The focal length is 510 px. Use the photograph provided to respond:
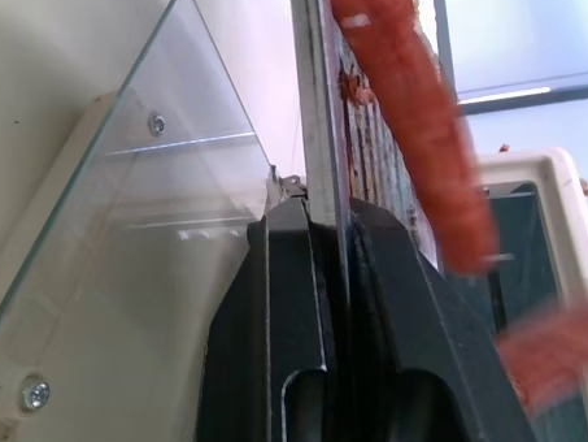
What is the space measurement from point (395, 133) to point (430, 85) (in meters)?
0.013

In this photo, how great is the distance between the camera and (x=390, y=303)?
0.063m

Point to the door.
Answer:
[120,281]

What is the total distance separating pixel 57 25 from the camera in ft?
0.505

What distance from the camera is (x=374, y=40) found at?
102mm

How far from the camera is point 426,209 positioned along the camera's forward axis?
0.402 ft

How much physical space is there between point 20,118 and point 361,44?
9.7 centimetres

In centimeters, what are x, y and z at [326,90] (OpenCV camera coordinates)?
(0.5, -1.9, 7.5)

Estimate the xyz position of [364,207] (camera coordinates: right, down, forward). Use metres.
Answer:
(0.011, -0.002, 0.081)

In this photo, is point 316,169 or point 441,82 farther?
point 441,82

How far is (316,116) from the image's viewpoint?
0.075m

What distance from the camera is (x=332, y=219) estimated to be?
0.238 feet

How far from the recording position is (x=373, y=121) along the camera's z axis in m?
0.135

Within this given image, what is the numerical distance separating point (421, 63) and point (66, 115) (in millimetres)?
109

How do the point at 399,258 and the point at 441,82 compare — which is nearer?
the point at 399,258

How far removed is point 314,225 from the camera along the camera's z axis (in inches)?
2.92
